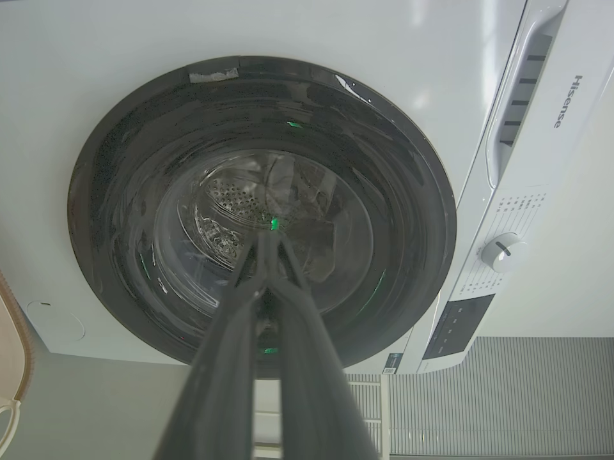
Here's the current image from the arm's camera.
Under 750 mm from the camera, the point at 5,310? Yes.
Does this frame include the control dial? Yes.
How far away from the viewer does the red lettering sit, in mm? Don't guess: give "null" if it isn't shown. null
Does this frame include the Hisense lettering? Yes.
